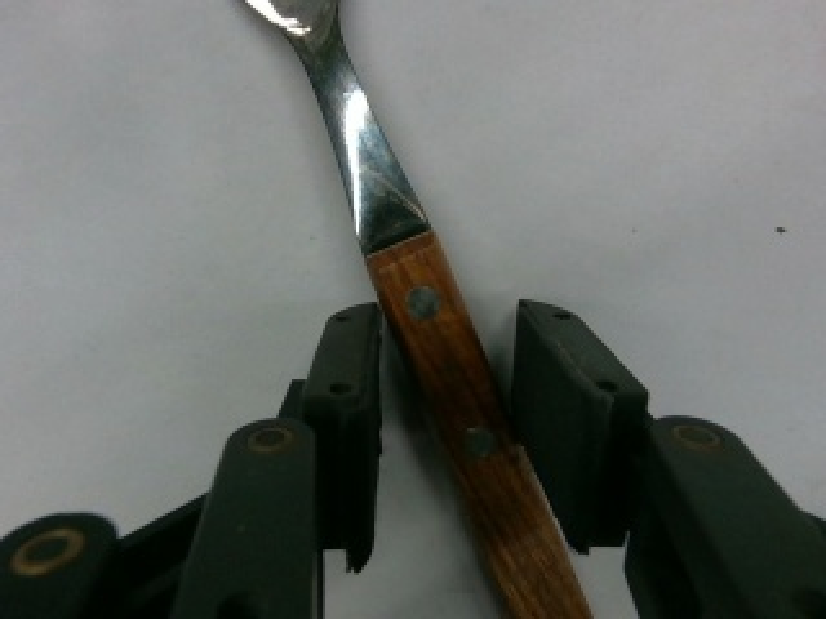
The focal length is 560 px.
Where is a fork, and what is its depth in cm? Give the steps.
Pixel: (442, 349)
Endpoints: (390, 321), (458, 292)
Size in the image = sqrt((458 - 390)^2 + (321 - 292)^2) = 74 px
Real size ≈ 1.3 cm
Depth = focal length * real size / size in the image = 560 * 1.3 / 74 = 9.8 cm
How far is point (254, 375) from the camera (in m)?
0.11
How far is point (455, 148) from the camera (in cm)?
10.5
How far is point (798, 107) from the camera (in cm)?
10.5
